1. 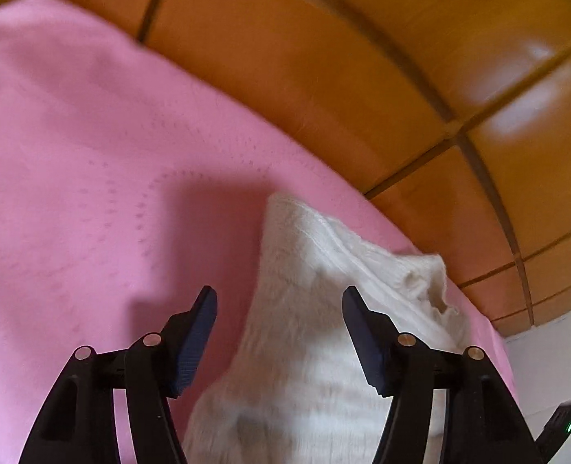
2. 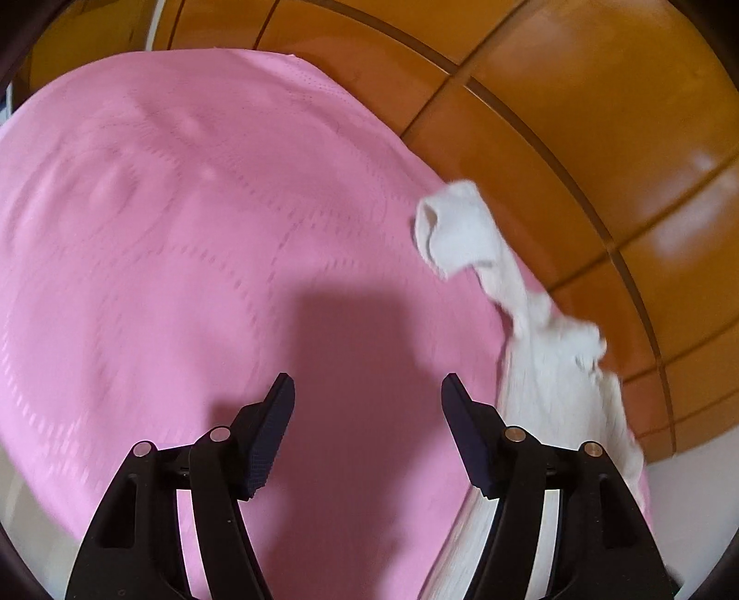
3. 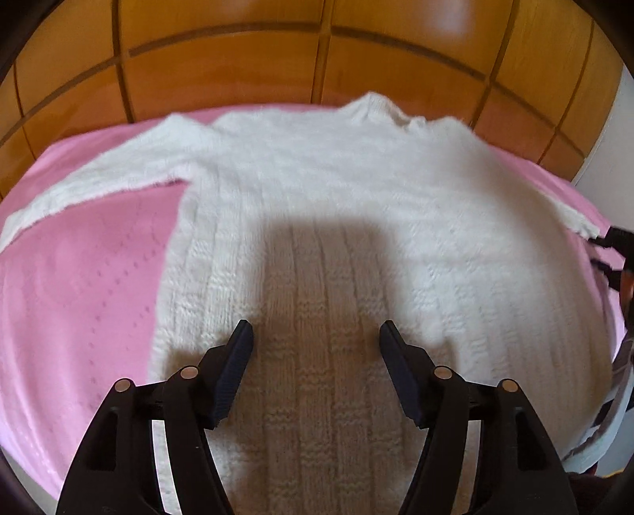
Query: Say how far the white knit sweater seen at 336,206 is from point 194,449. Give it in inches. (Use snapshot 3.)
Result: around 6.9 in
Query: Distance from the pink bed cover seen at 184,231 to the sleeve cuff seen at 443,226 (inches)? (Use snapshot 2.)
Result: around 8.5 in
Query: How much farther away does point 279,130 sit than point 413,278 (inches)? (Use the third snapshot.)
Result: around 3.6 in
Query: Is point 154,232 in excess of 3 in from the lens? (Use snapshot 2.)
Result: yes
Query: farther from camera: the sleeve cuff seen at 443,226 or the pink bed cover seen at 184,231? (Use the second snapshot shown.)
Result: the sleeve cuff
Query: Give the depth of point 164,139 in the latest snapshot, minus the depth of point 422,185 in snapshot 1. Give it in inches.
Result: -2.9 in
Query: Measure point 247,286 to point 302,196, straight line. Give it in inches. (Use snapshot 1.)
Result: around 4.3 in
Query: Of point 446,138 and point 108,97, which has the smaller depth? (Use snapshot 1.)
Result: point 108,97
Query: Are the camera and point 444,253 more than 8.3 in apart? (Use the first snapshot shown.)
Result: yes
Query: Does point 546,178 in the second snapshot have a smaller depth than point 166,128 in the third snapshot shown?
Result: no
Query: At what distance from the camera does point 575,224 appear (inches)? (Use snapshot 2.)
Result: around 14.4 in
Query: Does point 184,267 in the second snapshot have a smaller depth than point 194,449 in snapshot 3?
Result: no
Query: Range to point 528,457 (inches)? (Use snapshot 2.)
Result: around 2.4 in
